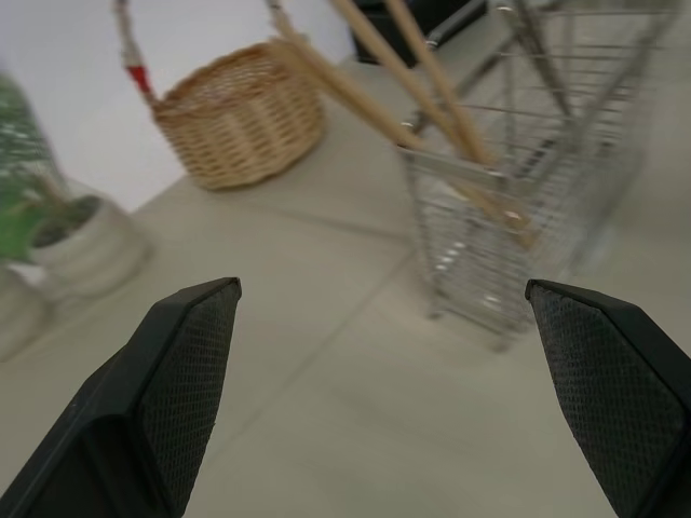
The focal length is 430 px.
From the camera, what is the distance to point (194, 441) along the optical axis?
0.073 metres

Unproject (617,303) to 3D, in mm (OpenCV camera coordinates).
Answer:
(50, 8, 77)

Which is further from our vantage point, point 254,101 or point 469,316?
point 254,101

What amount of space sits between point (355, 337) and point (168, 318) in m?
0.251

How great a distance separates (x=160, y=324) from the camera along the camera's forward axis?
71 mm

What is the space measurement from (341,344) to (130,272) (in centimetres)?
29.2

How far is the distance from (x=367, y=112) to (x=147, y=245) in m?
0.387

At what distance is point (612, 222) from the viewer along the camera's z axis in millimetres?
313

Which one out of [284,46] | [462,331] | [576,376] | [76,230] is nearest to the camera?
[576,376]

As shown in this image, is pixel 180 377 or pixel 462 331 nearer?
pixel 180 377

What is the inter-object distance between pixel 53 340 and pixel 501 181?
18.30 inches

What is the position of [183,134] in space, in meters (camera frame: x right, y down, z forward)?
(-0.186, -0.147, 0.488)

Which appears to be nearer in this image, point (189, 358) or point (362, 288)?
point (189, 358)

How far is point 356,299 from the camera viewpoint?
0.341 metres

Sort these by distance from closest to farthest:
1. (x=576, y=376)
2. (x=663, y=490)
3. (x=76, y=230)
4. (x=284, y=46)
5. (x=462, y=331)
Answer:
(x=663, y=490) → (x=576, y=376) → (x=284, y=46) → (x=462, y=331) → (x=76, y=230)

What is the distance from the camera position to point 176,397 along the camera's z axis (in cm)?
6.7

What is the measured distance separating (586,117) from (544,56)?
0.080m

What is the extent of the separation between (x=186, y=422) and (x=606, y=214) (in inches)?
13.41

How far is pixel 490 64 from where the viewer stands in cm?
26.5

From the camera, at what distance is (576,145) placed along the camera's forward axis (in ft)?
0.674

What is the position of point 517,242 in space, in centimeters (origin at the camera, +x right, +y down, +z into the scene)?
(8.7, -1.0, 21.4)

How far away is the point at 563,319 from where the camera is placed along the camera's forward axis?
89 millimetres

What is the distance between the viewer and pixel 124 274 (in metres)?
0.472
